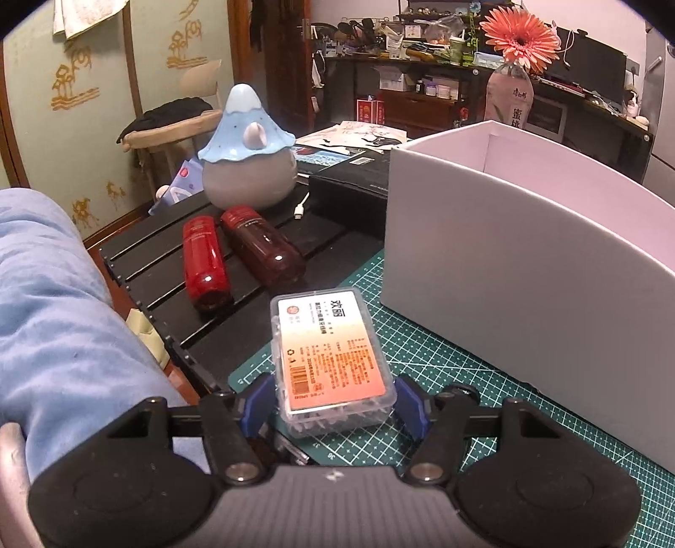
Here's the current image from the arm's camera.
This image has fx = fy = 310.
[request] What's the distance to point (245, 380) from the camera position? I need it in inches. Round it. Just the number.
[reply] 7
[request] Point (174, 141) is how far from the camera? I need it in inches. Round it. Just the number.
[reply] 37
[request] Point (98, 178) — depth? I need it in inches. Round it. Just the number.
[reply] 46
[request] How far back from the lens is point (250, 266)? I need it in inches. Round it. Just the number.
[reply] 10
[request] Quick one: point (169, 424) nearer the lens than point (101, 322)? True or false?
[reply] true
